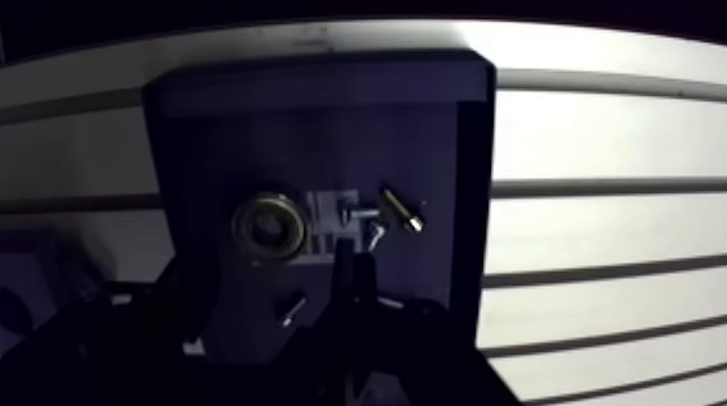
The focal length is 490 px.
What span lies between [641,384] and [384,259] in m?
0.22

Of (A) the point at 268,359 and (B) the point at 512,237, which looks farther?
(A) the point at 268,359

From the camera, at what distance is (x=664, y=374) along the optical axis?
27.6cm

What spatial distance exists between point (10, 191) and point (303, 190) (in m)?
0.16

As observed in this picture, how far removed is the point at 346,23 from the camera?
0.18 metres

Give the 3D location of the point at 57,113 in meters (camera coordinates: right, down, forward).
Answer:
(-0.145, -0.043, 0.197)

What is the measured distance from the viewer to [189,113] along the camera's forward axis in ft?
0.54

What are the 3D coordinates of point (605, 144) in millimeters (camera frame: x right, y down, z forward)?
(110, -27, 203)

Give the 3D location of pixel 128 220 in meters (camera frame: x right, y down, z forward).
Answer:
(-0.113, 0.008, 0.218)

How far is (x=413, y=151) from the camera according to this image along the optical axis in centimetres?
19.8

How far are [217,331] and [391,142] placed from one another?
129 millimetres

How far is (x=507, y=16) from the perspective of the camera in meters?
0.18

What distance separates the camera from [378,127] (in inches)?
7.62

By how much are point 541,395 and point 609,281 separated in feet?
0.29

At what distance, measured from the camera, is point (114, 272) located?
0.23 m

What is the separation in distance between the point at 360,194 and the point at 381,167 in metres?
0.01

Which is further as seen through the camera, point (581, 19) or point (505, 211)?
point (505, 211)

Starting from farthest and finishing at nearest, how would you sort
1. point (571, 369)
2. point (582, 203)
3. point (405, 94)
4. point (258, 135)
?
point (571, 369) > point (582, 203) > point (258, 135) > point (405, 94)

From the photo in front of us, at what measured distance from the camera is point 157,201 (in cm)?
22.0

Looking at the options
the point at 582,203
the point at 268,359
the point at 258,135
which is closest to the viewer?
the point at 258,135

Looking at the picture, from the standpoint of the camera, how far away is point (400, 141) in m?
0.20

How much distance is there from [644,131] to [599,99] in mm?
30

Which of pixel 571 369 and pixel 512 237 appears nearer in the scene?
pixel 512 237
